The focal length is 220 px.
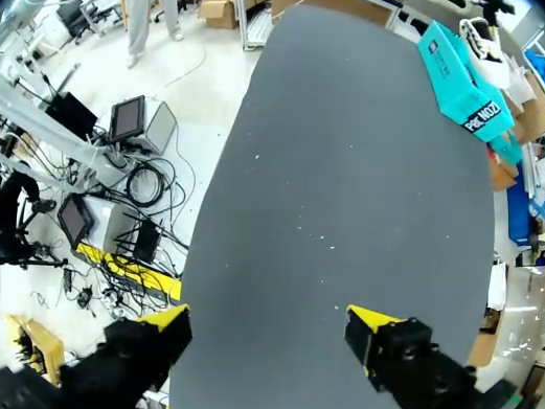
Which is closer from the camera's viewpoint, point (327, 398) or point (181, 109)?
point (327, 398)

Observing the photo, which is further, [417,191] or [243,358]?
[417,191]

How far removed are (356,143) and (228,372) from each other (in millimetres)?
462

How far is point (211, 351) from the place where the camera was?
28.8 cm

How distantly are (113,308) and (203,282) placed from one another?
3.684 feet

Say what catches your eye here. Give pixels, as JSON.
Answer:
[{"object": "far-off shoebox", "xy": [460, 83]}]

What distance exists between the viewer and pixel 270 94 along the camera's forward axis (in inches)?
15.63

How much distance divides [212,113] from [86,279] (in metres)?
1.348

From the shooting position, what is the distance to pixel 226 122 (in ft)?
3.832

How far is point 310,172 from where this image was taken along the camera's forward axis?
1.181 ft

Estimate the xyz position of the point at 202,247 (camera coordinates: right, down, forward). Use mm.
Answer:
(-110, 66, 328)

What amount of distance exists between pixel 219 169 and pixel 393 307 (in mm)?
385

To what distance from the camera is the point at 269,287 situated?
31.6 cm

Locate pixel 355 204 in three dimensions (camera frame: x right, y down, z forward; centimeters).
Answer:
(13.8, -0.2, 35.0)

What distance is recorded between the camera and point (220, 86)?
1.255 metres

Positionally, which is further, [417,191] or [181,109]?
[181,109]

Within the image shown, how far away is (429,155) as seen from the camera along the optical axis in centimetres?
38.2

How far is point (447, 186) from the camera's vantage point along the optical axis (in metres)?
0.368
